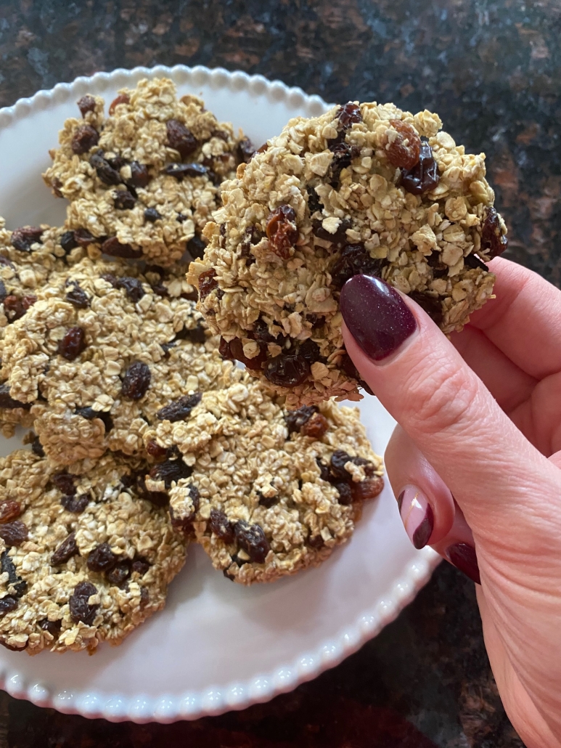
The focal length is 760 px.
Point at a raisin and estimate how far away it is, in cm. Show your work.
Position in the image: (421, 173)
Edge pixels: (413, 194), (431, 148)
Apparent size = sqrt((431 - 413)^2 + (194 - 148)^2) = 49 px
True size ≈ 1.1 cm
Depth = focal length * true size / apparent size = 760 * 1.1 / 49 = 17.1 cm
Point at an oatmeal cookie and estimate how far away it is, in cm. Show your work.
Position in the image: (340, 237)
Edge pixels: (213, 331), (482, 154)
Apparent size = sqrt((482 - 213)^2 + (331 - 154)^2) = 322 px
True size ≈ 7.3 cm
Depth = focal length * true size / apparent size = 760 * 7.3 / 322 = 17.2 cm
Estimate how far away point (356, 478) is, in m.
0.250
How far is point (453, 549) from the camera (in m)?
0.242
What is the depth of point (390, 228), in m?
0.170
